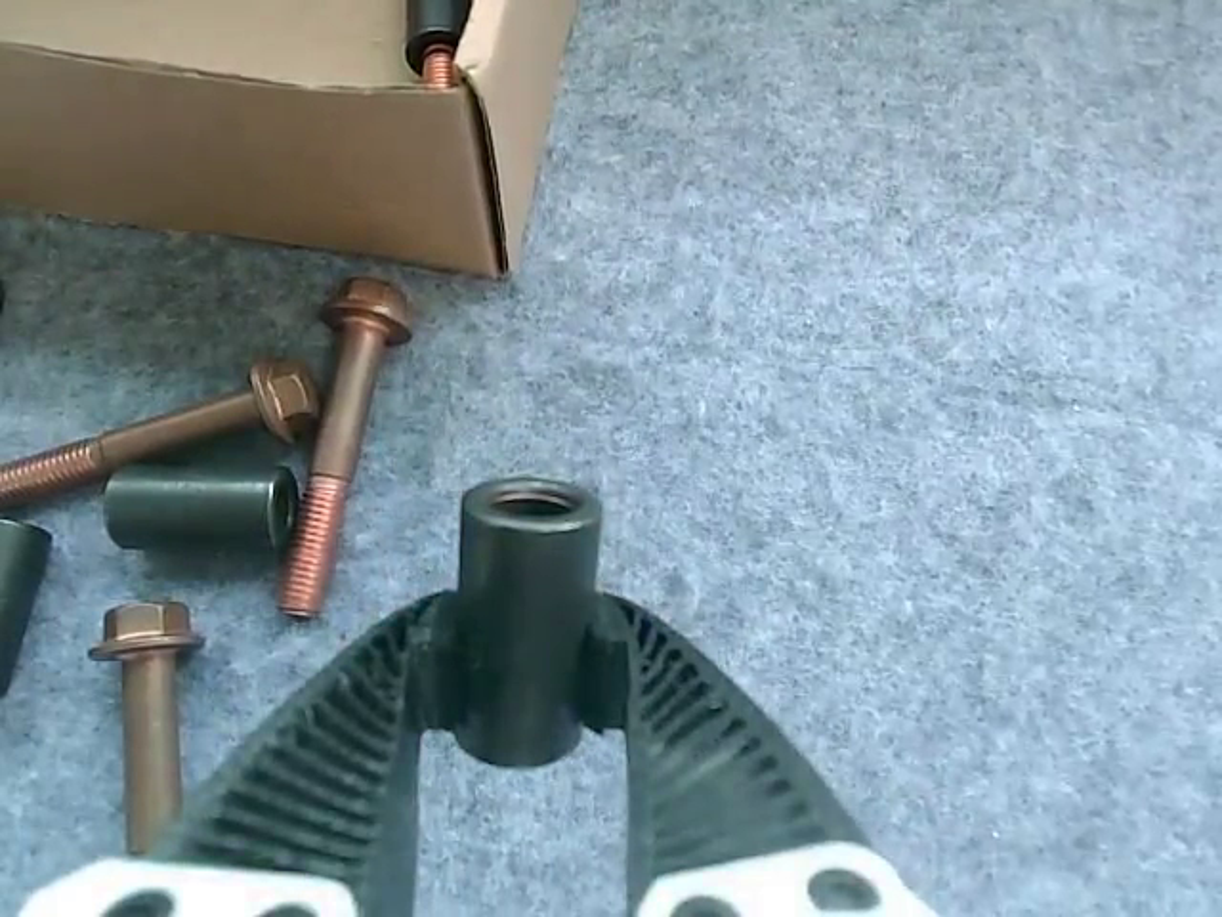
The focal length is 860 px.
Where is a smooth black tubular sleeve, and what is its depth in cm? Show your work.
Pixel: (524, 600)
Opposite edges: (457, 615), (584, 630)
Span in pixels = √((584 - 457)² + (630 - 615)²) = 128 px
True span ≈ 1.8 cm
Distance = focal length × true span / span in pixels = 860 × 1.8 / 128 = 12.1 cm
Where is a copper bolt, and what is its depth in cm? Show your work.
Pixel: (371, 314)
Opposite edges: (280, 586), (380, 281)
Span in pixels = √((380 - 280)² + (586 - 281)²) = 321 px
True span ≈ 7.0 cm
Distance = focal length × true span / span in pixels = 860 × 7.0 / 321 = 18.8 cm
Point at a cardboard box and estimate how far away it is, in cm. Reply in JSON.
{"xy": [256, 119], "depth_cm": 15.8}
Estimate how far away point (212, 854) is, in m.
0.08
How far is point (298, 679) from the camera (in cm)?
18.2
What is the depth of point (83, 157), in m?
0.18
